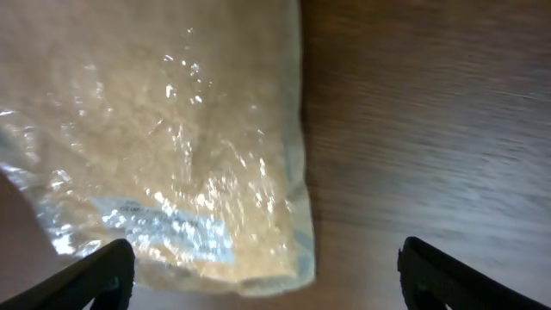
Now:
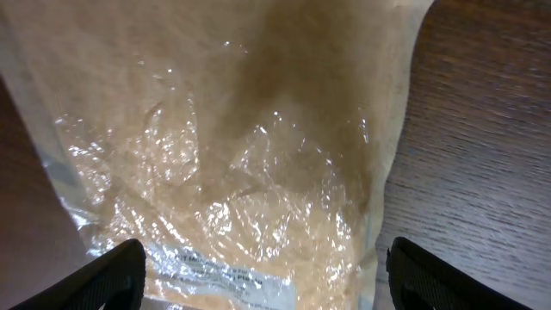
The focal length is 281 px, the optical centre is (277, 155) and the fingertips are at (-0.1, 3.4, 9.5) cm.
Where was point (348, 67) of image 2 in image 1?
out of view
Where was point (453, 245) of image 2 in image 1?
[381, 173]
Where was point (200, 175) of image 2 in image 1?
[114, 118]
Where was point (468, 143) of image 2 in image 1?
[373, 61]
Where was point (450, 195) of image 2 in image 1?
[367, 121]
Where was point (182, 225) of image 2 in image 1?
[115, 174]
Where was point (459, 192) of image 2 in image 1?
[375, 116]
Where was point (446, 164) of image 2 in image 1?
[355, 86]
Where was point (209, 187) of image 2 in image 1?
[126, 129]
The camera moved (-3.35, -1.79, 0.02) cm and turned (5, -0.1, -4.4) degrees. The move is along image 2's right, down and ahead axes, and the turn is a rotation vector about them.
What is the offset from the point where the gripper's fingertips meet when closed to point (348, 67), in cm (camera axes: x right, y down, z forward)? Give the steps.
Same point in image 1: out of view, so can't triangulate
Depth ≈ 9.6 cm
Right of the camera = (x − centre x) × depth ÷ focal length = (348 − 277) × 9.6 ÷ 281 = 2.4 cm
Down from the camera = (y − centre y) × depth ÷ focal length = (67 − 155) × 9.6 ÷ 281 = -3.0 cm
From the fingertips = (right, down, depth) − fingertips = (2.4, -3.0, 9.6) − (-0.1, 3.4, 9.5) = (2.5, -6.4, 0.1) cm
Between the fingers? no
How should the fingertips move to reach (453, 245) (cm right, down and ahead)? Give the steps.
Same point in image 1: (381, 173)
Lens distortion: small
Without the rotation = (381, 173) rotated by (-5, 0.1, 4.4) degrees = (380, 206)
Shift in x = 380 − 453 = -73 px
Pixels from centre = 380 − 277 = 103 px
Depth = (focal length × move right − pixels from centre × move ahead) ÷ shift = (281 × (-3.35) − 103 × 0.02) ÷ (-73) = (-941.35 − 2.06) ÷ (-73) = -943.41 ÷ (-73) = 12.9 cm
Right of the camera = (x − centre x) × depth ÷ focal length = (453 − 277) × 12.9 ÷ 281 = 8.1 cm
Down from the camera = (y − centre y) × depth ÷ focal length = (245 − 155) × 12.9 ÷ 281 = 4.1 cm
From the fingertips = (right, down, depth) − fingertips = (8.1, 4.1, 12.9) − (-0.1, 3.4, 9.5) = (8.2, 0.7, 3.4) cm
Between the fingers? no
